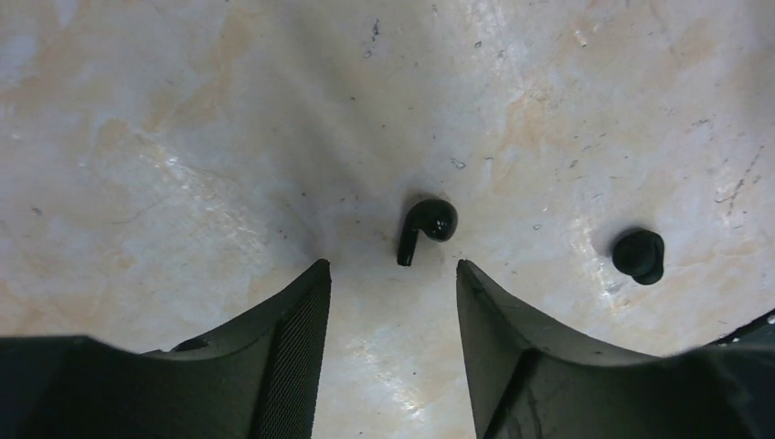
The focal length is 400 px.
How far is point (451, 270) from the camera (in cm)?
16.6
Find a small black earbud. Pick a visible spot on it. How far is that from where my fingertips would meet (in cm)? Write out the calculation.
Where the fingertips would meet: pixel (393, 271), depth ≈ 14.9 cm
Small black earbud: pixel (431, 217), depth ≈ 14.6 cm
Forward = object depth - fingertip depth = 14.6 - 14.9 = -0.3 cm
Right of the fingertips ≈ 1.4 cm
Down from the fingertips ≈ -2.0 cm
Total distance = sqrt(forward^2 + right^2 + down^2) = sqrt((-0.3)^2 + 1.4^2 + (-2.0)^2) = 2.5 cm
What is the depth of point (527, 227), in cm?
16.3
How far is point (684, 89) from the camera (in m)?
0.15
